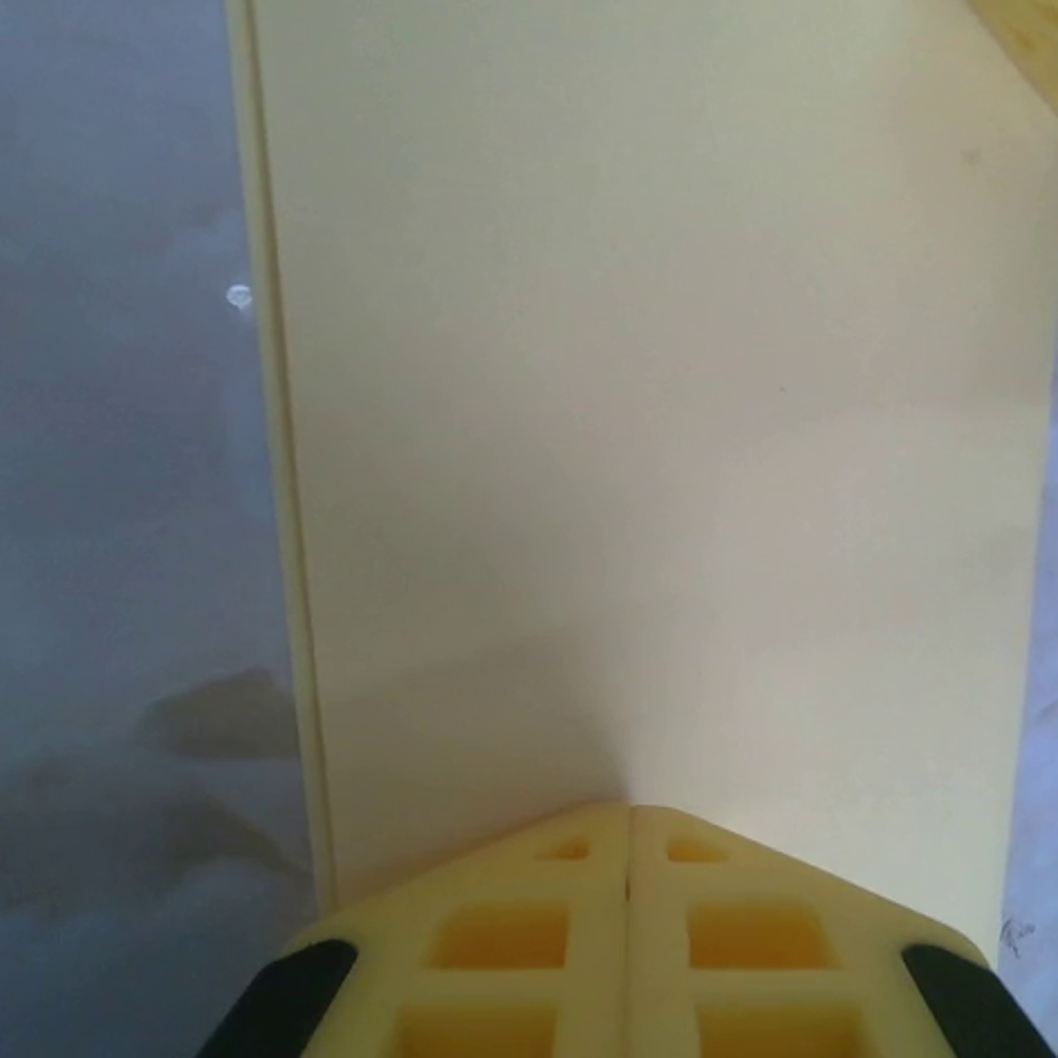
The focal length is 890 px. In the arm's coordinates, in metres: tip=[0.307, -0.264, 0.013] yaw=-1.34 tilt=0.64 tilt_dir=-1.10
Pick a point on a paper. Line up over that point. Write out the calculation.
Paper: pixel (660, 409)
Going straight down, the gripper lands at: (622, 842)
Gap right in the picture ≈ 0.004 m
Gap up in the picture ≈ 0.046 m
Picture right, in the arm's axes = (cos(yaw), sin(yaw)) = (cos(-1.34), sin(-1.34)) = (0.229, -0.973)
Picture up, in the arm's axes = (-sin(yaw), cos(yaw)) = (0.973, 0.229)
Move = gap right × picture right + gap up × picture up = 0.004 × (0.229, -0.973) + 0.046 × (0.973, 0.229) = (0.046, 0.007) m
New position = tip + move = (0.307, -0.264) + (0.046, 0.007) = (0.353, -0.257) m
Distance to move = √(0.046² + 0.007²) = 0.047 m
Lined up to begin with (within 0.02 m)? 0.047 ≥ 0.02, so no
